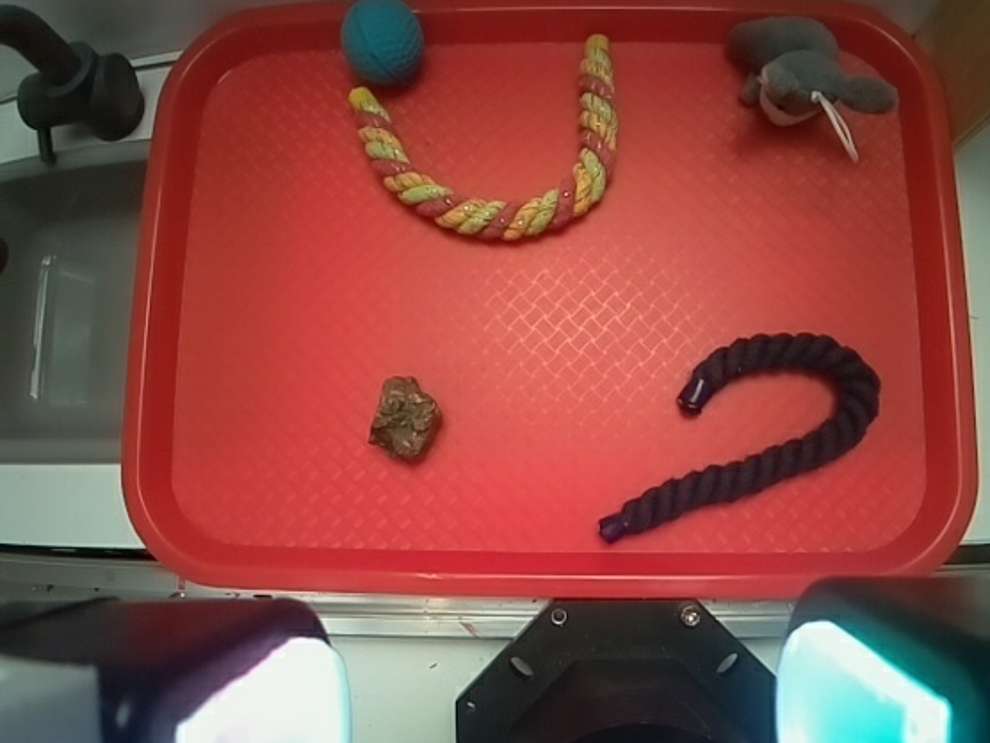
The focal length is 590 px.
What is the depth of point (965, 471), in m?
0.271
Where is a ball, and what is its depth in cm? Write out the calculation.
Location: (385, 36)
Opposite edges: (342, 40), (424, 40)
Span in the image = 424 − 342 = 82 px
True span ≈ 4.2 cm
Depth = focal length × true span ÷ span in the image = 590 × 4.2 ÷ 82 = 30.2 cm
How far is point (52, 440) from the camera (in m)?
0.318
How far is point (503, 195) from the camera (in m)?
0.304
